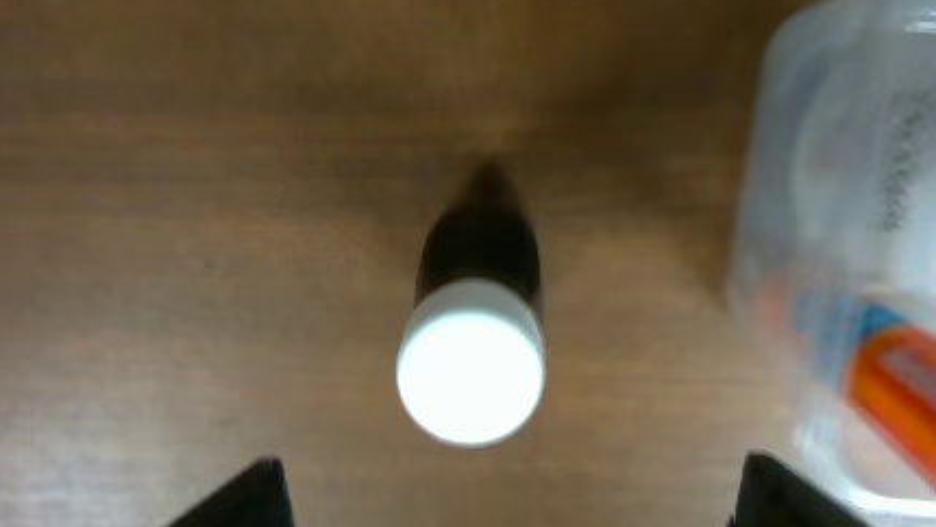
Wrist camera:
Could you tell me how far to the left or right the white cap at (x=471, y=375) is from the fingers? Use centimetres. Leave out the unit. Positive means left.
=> +0.9
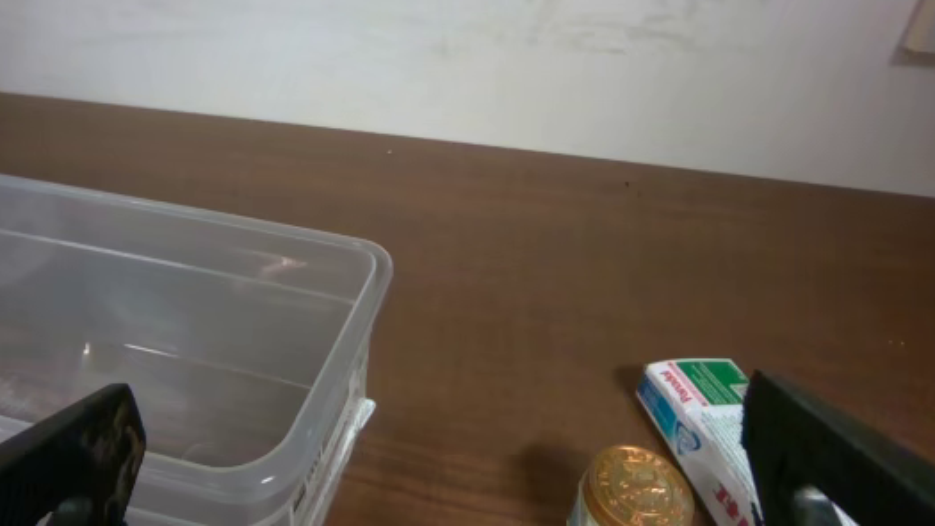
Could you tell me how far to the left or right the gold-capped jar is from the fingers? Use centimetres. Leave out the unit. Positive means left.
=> -8.2
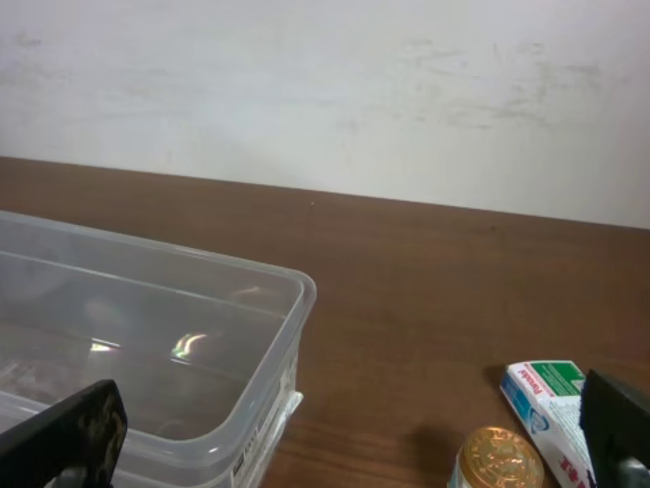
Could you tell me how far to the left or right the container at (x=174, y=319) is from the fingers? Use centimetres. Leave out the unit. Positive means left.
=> +11.3
